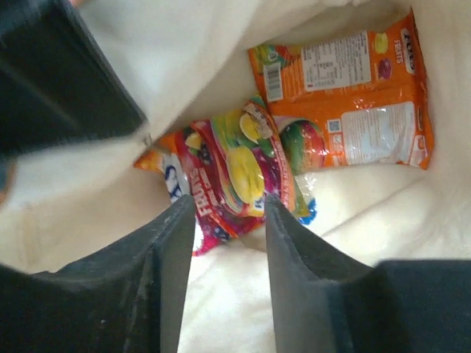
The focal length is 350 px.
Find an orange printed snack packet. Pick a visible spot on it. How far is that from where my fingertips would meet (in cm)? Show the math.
Where the fingertips would meet: at (228, 203), depth ≈ 14.9 cm
Orange printed snack packet: at (342, 85), depth ≈ 31.6 cm
Forward = object depth - fingertip depth = 31.6 - 14.9 = 16.7 cm
Right of the fingertips ≈ 9.7 cm
Down from the fingertips ≈ -8.6 cm
Total distance = √(forward² + right² + down²) = √(16.7² + 9.7² + (-8.6)²) = 21.1 cm
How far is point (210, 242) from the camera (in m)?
0.308
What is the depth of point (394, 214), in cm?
27.9
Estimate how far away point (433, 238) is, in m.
0.225
